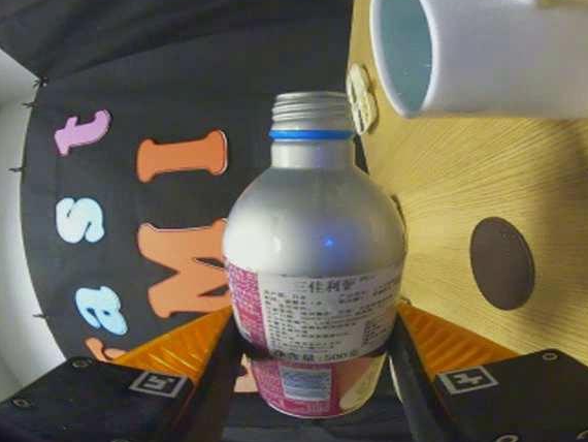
Does the bottle seen at (x=316, y=228) measure wider than 10 centimetres across? Return a boolean. Answer: false
How far off is the bottle seen at (x=316, y=228) from whoever took this picture? Answer in a sentence. Answer: Its depth is about 9 centimetres.
